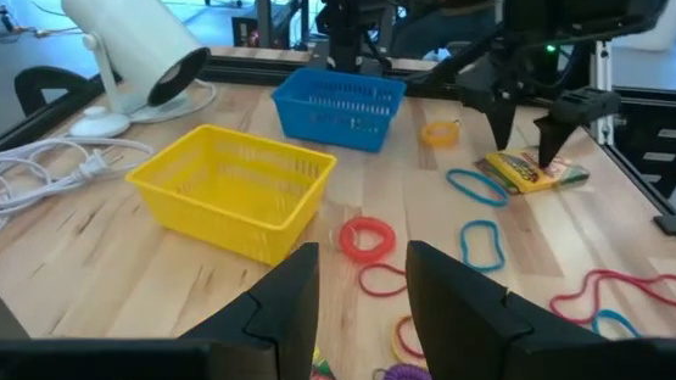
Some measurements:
Give me the depth of the surface at (370, 33). Report lengths in centimetres. Format: JSON -> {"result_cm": 60.6}
What's the camera depth reading for the surface at (649, 145)? Report lengths in centimetres. Format: JSON -> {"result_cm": 64.5}
From the camera, how far is the surface at (151, 183)? Report lengths in centimetres. Format: JSON -> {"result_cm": 35.4}
Give me the depth of the surface at (284, 9). Report lengths in centimetres. Format: JSON -> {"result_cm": 251.1}
How far does the surface at (632, 105) lie from the point of view of this shot? Report lengths in centimetres. Format: JSON -> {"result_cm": 61.7}
What depth does the camera see the surface at (666, 59) at? Report lengths in centimetres. Format: JSON -> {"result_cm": 346.4}
How far away does the surface at (649, 77) sit from the point where this was shot? Report lengths in centimetres. Format: JSON -> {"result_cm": 307.4}
How far from the surface at (632, 105) is the surface at (370, 33)? Report lengths in centimetres. Format: JSON -> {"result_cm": 42.4}
